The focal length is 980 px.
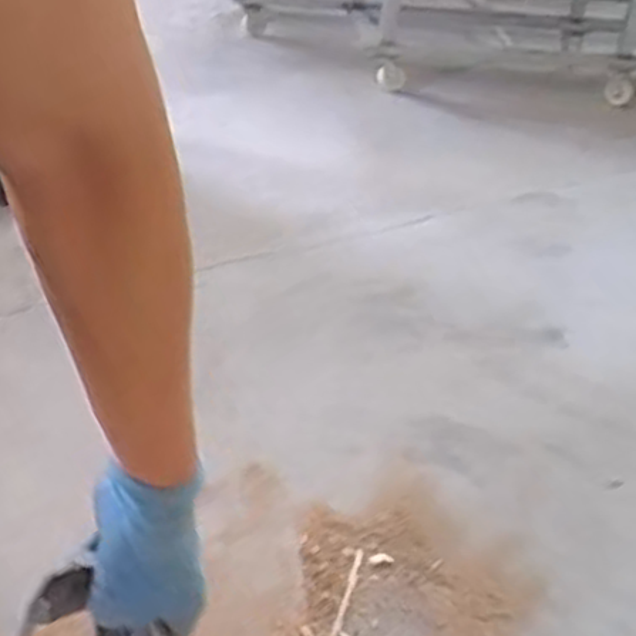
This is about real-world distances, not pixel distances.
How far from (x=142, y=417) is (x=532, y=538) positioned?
45.94 inches

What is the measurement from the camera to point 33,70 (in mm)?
338

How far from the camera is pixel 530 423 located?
182.3 cm

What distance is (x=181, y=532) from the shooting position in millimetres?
547

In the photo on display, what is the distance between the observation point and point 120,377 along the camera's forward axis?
479 millimetres

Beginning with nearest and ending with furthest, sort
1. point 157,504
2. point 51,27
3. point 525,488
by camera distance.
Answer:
1. point 51,27
2. point 157,504
3. point 525,488

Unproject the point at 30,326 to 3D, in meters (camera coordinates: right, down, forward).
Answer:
(-0.579, 0.019, 1.978)

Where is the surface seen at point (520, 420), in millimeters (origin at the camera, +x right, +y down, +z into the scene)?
(378, 193, 1832)

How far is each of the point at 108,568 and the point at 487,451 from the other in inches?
48.67

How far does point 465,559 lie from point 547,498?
0.245 meters

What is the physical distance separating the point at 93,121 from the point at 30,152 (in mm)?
41

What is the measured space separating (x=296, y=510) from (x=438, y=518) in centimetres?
25.8

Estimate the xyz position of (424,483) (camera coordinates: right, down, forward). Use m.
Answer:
(0.181, 0.282, 1.662)

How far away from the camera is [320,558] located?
1443 mm

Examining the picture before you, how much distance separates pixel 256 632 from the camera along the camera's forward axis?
130.0 centimetres

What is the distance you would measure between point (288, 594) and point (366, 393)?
0.625m

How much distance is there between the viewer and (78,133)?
0.408 meters

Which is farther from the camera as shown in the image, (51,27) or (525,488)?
(525,488)

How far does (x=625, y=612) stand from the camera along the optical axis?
4.899ft

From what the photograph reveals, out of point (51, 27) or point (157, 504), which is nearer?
point (51, 27)

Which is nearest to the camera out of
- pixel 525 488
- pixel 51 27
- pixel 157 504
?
pixel 51 27

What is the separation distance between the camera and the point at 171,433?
50.9 cm
